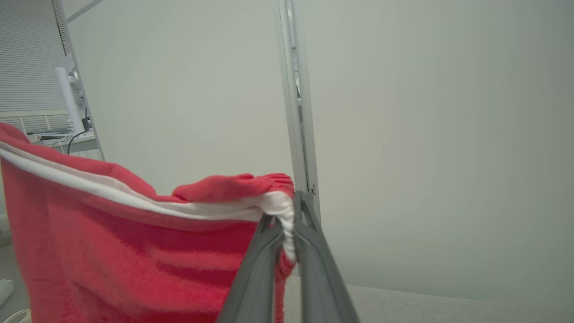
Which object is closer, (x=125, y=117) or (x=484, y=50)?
(x=484, y=50)

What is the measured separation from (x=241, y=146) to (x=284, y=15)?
407 mm

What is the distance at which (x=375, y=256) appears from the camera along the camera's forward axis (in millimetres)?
670

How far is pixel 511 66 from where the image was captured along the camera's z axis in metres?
0.456

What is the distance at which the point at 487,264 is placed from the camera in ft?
1.820

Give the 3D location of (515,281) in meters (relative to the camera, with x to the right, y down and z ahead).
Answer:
(0.585, 0.270, 0.537)

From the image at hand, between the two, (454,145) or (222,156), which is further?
(222,156)

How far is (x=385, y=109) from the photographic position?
57.5 cm

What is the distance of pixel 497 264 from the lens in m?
0.545

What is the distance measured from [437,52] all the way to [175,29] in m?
0.814

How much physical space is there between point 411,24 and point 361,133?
0.276 metres

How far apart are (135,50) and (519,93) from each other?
3.981ft

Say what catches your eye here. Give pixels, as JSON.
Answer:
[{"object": "garment", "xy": [134, 260]}]

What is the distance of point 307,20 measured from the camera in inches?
23.62

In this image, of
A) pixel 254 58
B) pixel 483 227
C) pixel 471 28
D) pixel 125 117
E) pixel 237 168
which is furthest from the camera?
pixel 125 117

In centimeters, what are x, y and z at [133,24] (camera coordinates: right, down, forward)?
(-59.4, -58.7, 82.6)

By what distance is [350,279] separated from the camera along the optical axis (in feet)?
2.359

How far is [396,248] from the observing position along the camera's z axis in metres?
0.640
